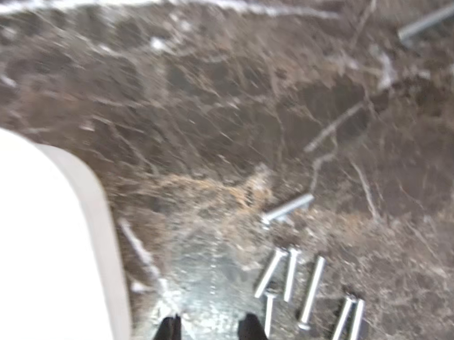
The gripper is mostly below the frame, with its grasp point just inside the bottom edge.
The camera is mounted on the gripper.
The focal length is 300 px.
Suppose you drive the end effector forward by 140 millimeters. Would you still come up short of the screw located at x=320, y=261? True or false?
false
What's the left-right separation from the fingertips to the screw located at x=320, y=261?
The left/right displacement of the screw located at x=320, y=261 relative to the tool tip is 70 millimeters right.
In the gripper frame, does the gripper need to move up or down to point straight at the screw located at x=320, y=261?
For pointing at the screw located at x=320, y=261, the required vertical shift in the gripper's own frame is down.
